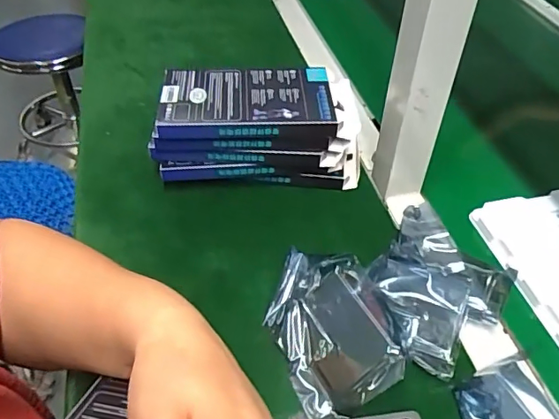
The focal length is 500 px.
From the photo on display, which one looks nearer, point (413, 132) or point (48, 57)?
point (413, 132)

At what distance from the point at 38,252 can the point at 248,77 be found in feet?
0.855

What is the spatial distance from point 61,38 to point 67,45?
0.039 metres

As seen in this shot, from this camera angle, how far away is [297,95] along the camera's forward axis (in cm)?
48.3

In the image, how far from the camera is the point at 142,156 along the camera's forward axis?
55.3 centimetres

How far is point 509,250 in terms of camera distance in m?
0.453

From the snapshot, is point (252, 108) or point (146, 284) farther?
point (252, 108)

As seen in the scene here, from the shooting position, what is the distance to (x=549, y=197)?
0.503 m

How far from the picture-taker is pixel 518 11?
2.742 feet

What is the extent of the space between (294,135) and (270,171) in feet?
0.170

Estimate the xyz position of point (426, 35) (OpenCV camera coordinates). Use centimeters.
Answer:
(11.6, -13.7, 38.3)

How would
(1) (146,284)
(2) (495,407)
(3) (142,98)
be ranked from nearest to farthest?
(1) (146,284) < (2) (495,407) < (3) (142,98)

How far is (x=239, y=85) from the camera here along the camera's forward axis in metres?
0.495

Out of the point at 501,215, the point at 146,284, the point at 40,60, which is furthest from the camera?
the point at 40,60

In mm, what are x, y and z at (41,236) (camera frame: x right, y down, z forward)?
(-169, 19, 362)

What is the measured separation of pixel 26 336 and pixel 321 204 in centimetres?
28.2

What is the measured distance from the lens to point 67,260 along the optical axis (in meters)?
0.338

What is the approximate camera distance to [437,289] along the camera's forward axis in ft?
1.319

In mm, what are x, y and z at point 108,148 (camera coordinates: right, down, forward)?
(-192, -69, 565)

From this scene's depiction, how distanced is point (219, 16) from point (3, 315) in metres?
0.608

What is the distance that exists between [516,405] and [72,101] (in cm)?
173.7

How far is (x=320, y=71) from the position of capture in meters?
0.514

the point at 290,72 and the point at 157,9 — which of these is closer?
the point at 290,72
